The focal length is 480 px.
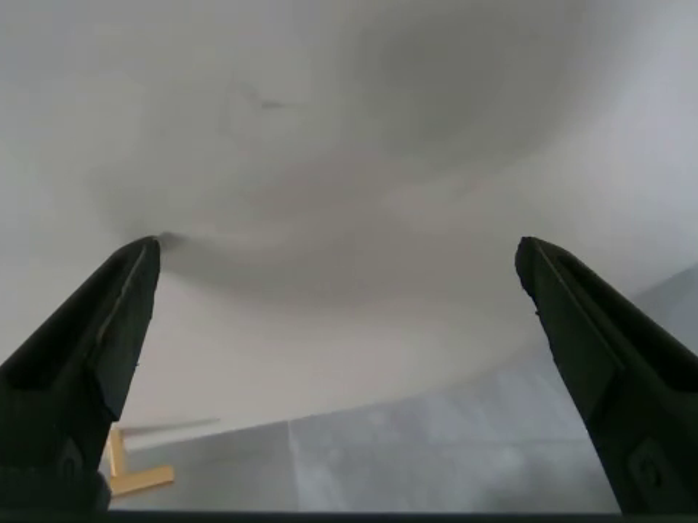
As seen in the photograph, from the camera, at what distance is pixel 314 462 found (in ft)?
3.018

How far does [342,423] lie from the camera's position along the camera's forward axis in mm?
884

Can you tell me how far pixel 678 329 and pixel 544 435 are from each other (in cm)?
21.4

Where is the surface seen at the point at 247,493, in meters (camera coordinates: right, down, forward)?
(-0.181, 0.414, 0.829)

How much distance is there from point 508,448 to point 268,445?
0.430 meters

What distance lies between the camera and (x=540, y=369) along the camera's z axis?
672 millimetres

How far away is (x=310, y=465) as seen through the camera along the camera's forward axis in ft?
3.038

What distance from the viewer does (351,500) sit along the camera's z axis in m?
0.864

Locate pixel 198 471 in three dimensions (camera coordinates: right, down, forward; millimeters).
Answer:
(-253, 353, 773)

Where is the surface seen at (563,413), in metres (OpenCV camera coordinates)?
(0.282, 0.201, 0.652)

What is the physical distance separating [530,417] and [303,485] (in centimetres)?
47.9

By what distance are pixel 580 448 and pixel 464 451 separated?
166 mm

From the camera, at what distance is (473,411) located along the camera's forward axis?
0.731 metres

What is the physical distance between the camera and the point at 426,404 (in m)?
0.783

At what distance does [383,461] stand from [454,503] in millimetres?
136

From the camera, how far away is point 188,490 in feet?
2.461

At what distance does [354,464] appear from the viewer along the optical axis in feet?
2.838
